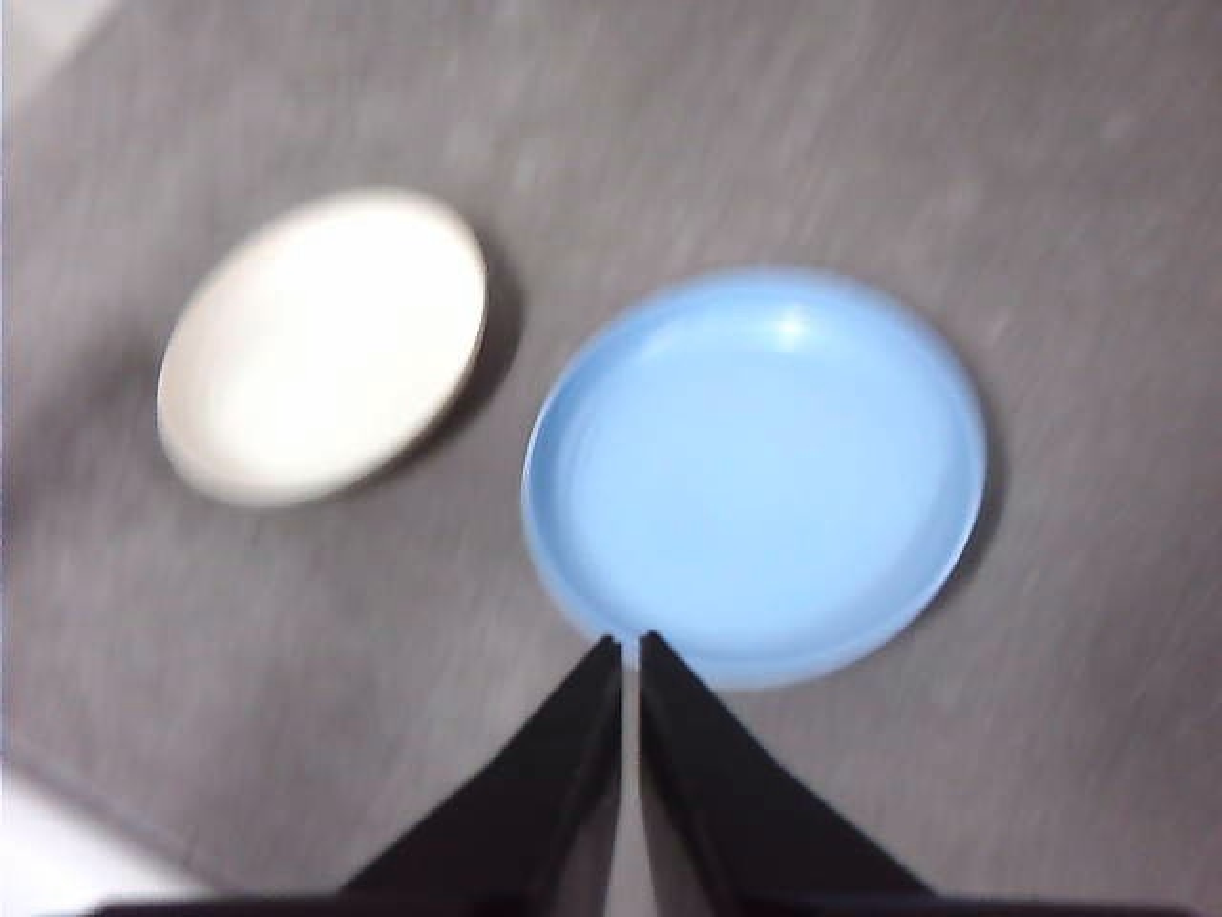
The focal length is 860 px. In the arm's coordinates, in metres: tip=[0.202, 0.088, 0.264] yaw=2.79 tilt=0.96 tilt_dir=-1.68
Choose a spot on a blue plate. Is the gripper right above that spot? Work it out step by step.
Blue plate: pixel (757, 469)
Spot straight below the gripper: (827, 867)
Error right in the picture: about -0.012 m
Error up in the picture: about 0.166 m
Picture right, in the arm's axes = (cos(yaw), sin(yaw)) = (cos(2.79), sin(2.79)) = (-0.939, 0.344)
Picture up, in the arm's axes = (-sin(yaw), cos(yaw)) = (-0.344, -0.939)
Move = error right * picture right + error up * picture up = -0.012 * (-0.939, 0.344) + 0.166 * (-0.344, -0.939) = (-0.046, -0.160) m
Goal = tip + move = (0.202, 0.088) + (-0.046, -0.160) = (0.156, -0.072) m
Length of the move = sqrt((-0.046)^2 + (-0.160)^2) = 0.166 m
Lined up (within 0.02 m)? 0.166 >= 0.02, so no
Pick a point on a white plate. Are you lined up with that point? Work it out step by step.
White plate: pixel (323, 342)
Spot straight below the gripper: (827, 867)
Error right in the picture: about -0.253 m
Error up in the picture: about 0.278 m
Picture right, in the arm's axes = (cos(yaw), sin(yaw)) = (cos(2.79), sin(2.79)) = (-0.939, 0.344)
Picture up, in the arm's axes = (-sin(yaw), cos(yaw)) = (-0.344, -0.939)
Move = error right * picture right + error up * picture up = -0.253 * (-0.939, 0.344) + 0.278 * (-0.344, -0.939) = (0.142, -0.348) m
Goal = tip + move = (0.202, 0.088) + (0.142, -0.348) = (0.344, -0.260) m
Length of the move = sqrt(0.142^2 + (-0.348)^2) = 0.376 m
Lined up (within 0.02 m)? 0.376 >= 0.02, so no
